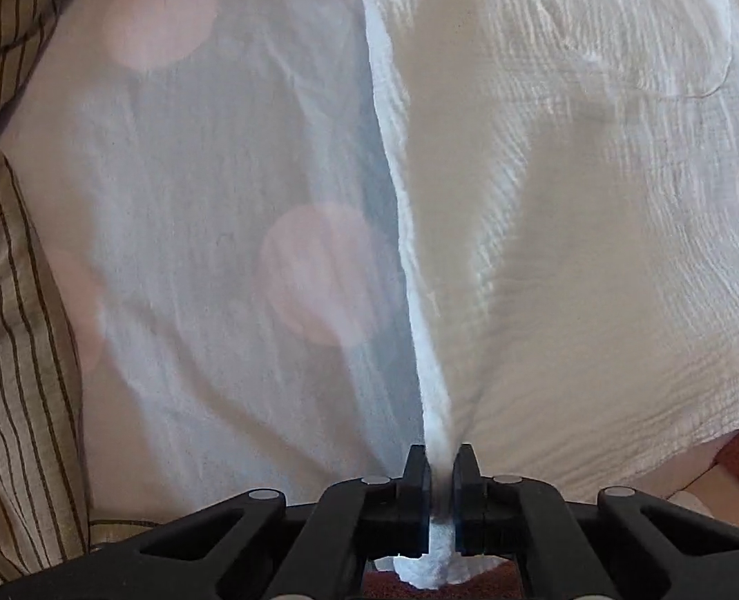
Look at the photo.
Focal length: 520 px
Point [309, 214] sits 0.246 m from the camera.
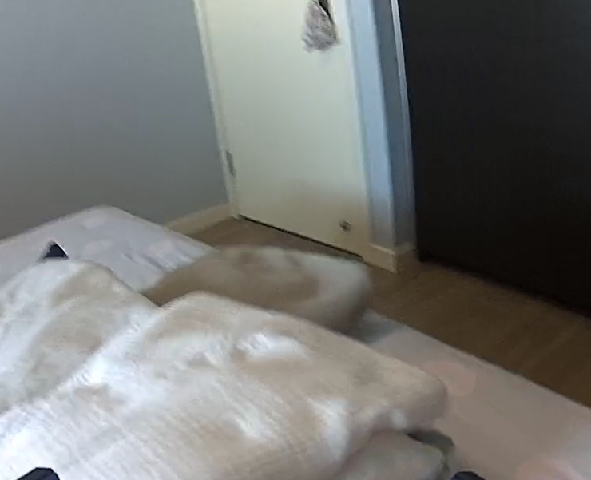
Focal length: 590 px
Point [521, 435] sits 0.572 m from the camera.
